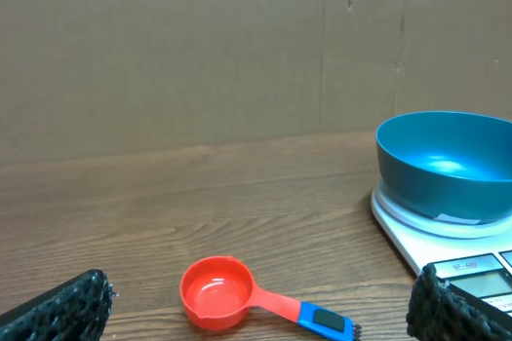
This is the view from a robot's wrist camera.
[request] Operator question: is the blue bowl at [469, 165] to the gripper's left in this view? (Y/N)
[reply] N.
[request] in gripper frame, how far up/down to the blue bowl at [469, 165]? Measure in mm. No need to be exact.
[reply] down 85
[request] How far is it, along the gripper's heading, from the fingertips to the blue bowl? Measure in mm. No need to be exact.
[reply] 280
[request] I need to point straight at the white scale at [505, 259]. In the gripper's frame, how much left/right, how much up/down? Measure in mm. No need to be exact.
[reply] right 223, then down 125
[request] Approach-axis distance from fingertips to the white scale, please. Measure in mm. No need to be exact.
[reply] 156
